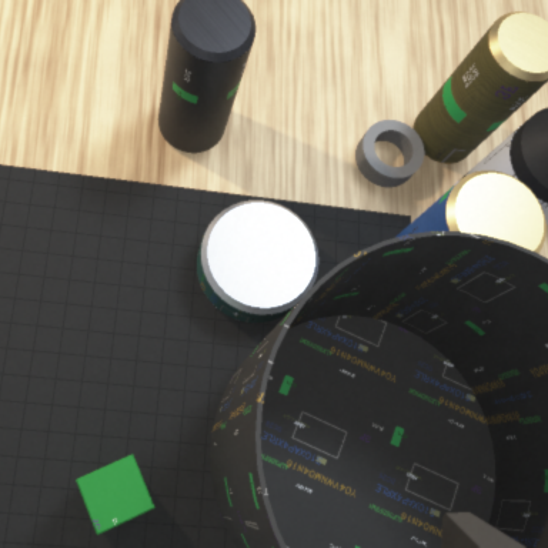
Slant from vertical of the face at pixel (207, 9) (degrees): 90°
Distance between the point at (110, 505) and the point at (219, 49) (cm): 27.3 centimetres
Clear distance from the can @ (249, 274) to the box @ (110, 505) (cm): 12.2 centimetres
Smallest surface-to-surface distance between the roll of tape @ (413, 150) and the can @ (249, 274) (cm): 8.1 centimetres
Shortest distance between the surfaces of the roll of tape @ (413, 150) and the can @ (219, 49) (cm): 10.8 centimetres
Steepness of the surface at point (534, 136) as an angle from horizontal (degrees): 54°
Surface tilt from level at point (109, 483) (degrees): 0°
